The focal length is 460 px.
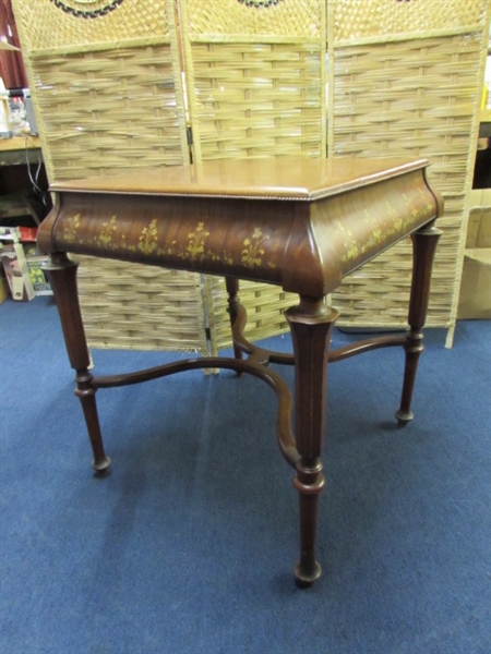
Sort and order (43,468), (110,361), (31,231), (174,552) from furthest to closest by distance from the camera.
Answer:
(31,231) → (110,361) → (43,468) → (174,552)

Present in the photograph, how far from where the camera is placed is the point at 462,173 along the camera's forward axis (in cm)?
148

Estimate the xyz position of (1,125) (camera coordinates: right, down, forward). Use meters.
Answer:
(-1.17, -0.96, 2.18)

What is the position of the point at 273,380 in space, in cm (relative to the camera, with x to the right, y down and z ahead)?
(6, 12, 104)

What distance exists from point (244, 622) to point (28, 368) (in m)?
1.26

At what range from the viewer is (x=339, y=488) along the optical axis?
3.43 ft

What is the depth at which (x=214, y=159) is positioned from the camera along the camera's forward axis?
1385 millimetres

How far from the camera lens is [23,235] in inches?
94.5

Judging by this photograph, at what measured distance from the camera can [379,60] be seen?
139 cm

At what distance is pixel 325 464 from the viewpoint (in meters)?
1.11

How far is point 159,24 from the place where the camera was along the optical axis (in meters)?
1.23

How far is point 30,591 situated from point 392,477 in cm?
79

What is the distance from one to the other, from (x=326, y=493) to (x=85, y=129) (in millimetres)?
1229

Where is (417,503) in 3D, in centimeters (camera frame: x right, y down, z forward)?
(37, 38, 99)

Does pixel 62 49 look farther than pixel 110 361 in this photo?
No

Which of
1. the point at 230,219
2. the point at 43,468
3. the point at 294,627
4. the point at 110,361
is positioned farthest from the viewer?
the point at 110,361

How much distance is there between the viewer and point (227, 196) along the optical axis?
0.61 m

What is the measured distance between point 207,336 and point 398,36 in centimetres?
108

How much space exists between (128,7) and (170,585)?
1.40 m

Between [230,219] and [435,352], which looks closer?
[230,219]

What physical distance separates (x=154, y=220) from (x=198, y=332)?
860 millimetres

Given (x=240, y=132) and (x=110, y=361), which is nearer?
(x=240, y=132)

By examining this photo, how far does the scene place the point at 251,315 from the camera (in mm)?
1633
